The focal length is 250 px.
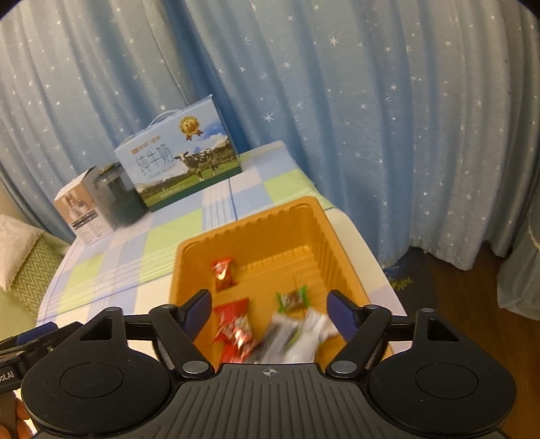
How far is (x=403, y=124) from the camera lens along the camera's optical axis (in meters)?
0.701

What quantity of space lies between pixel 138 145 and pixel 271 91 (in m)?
0.405

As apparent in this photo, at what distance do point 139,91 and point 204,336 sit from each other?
0.848 metres

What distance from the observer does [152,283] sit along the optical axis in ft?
1.379

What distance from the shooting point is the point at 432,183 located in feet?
2.769

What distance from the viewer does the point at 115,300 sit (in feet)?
1.366

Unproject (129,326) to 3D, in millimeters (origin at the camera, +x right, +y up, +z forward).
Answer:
(-51, -34, 78)

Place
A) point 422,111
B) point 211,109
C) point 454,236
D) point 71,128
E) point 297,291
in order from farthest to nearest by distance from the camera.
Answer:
point 454,236, point 71,128, point 422,111, point 211,109, point 297,291

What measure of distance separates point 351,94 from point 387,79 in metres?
0.137

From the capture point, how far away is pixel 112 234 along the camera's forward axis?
62.6 cm

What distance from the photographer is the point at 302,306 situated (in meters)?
0.295

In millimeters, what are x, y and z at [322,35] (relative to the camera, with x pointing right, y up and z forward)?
(145, 537, 521)

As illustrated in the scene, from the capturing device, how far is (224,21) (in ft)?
1.660

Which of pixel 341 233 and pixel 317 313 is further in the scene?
pixel 341 233

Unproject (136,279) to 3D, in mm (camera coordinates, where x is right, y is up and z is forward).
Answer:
(-260, -89, 443)

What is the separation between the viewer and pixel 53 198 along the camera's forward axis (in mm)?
1017

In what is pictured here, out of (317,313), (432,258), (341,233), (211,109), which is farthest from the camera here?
(432,258)

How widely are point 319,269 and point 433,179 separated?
808 millimetres

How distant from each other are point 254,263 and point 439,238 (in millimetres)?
1013

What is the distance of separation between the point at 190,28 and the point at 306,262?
0.729 m

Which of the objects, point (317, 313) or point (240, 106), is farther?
point (240, 106)

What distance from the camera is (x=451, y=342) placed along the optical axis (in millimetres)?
58

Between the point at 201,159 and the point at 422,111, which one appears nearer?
the point at 201,159
